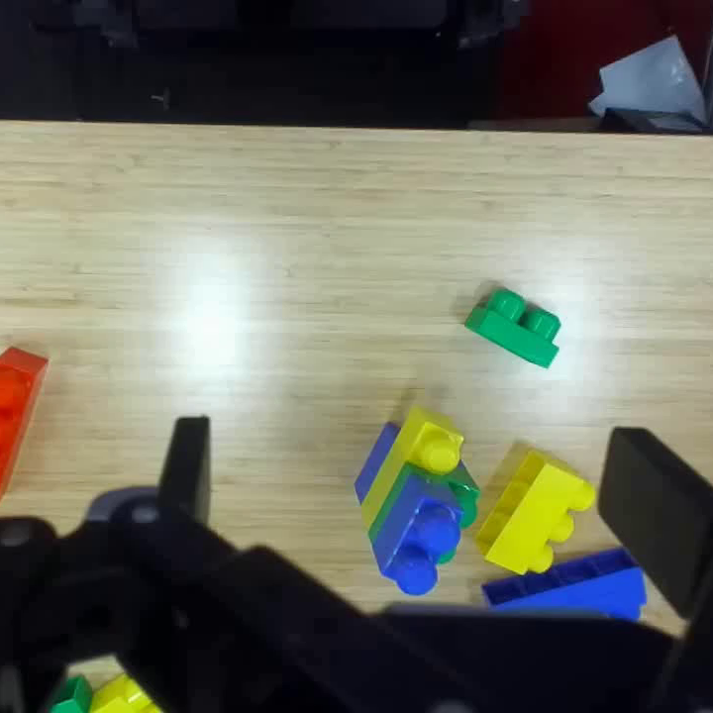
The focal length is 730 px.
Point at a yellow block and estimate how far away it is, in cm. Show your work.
Position in the image: (540, 509)
Edge pixels: (504, 566), (567, 467)
Size in the image = √((567 - 504)² + (566 - 467)²) = 117 px
Real size ≈ 9.6 cm
Depth = focal length × real size / size in the image = 730 × 9.6 / 117 = 59.9 cm
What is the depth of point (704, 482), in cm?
13.1
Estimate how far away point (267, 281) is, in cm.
55.3
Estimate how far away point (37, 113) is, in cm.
154.0
